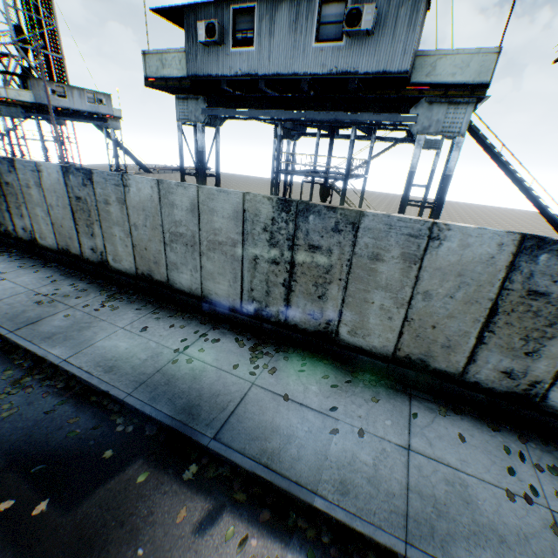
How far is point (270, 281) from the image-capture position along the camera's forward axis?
253 inches

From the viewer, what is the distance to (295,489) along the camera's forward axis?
3.93m

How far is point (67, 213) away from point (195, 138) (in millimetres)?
6590

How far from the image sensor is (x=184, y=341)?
6.62m

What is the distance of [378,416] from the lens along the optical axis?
5160mm

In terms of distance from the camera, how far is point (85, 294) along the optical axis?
27.2ft

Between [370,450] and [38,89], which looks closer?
[370,450]

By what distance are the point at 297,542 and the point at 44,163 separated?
1104 centimetres

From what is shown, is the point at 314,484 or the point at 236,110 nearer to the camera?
the point at 314,484

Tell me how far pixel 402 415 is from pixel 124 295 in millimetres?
7884

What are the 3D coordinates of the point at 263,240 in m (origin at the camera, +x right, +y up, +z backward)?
(-0.34, 0.85, -6.13)

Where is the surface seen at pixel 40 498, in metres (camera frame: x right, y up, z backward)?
(-3.22, -2.96, -3.76)

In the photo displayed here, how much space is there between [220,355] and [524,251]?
5.90 meters

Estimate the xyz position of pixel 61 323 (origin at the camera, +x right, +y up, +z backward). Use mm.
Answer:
(-5412, -1095, -6941)

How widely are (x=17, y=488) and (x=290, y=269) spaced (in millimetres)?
5433

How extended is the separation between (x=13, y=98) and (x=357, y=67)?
27668 mm

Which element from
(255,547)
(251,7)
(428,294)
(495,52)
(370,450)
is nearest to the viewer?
(255,547)

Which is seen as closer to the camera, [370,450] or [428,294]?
[370,450]

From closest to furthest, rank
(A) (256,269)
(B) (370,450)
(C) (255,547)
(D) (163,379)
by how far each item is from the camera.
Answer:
1. (C) (255,547)
2. (B) (370,450)
3. (D) (163,379)
4. (A) (256,269)

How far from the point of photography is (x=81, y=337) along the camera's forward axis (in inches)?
256

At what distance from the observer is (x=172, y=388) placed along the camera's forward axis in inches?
211

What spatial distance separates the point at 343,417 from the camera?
200 inches

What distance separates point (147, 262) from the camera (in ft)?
26.2
